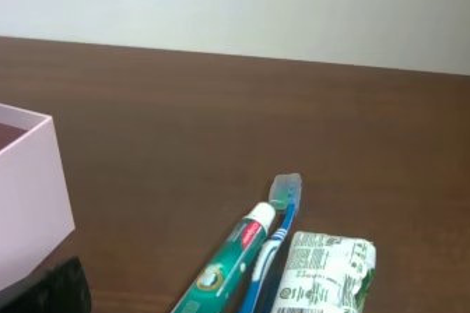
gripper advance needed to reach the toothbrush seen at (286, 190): 9.2 inches.
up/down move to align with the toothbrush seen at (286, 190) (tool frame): Down by 5.3 inches.
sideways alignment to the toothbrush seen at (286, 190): Left by 0.7 inches.
